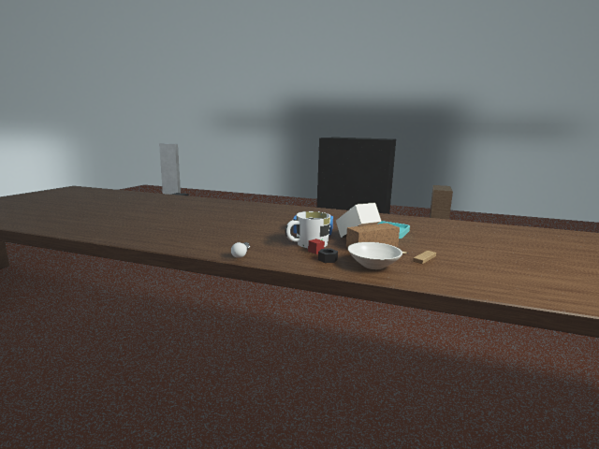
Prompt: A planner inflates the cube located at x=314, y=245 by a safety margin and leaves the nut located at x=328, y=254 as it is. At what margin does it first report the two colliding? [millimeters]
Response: 17

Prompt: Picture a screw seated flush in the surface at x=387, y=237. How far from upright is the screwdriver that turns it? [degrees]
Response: 90

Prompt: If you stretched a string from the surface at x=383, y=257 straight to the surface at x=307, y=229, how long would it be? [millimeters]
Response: 158

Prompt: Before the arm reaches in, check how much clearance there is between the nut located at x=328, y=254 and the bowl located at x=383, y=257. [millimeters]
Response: 24

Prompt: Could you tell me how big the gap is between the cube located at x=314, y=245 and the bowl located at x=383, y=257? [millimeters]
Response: 63

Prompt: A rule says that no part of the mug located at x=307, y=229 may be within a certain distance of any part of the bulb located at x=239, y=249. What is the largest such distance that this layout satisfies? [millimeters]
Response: 77

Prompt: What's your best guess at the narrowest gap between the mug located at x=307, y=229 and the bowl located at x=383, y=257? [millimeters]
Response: 80

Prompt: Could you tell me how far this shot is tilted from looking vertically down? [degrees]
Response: 75

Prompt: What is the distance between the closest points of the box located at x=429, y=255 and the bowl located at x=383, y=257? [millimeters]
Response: 42

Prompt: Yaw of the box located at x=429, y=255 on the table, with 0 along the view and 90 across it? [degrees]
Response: 42

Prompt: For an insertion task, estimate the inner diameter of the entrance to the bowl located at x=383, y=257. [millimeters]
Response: 90

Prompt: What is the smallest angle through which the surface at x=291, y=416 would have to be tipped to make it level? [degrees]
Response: 0

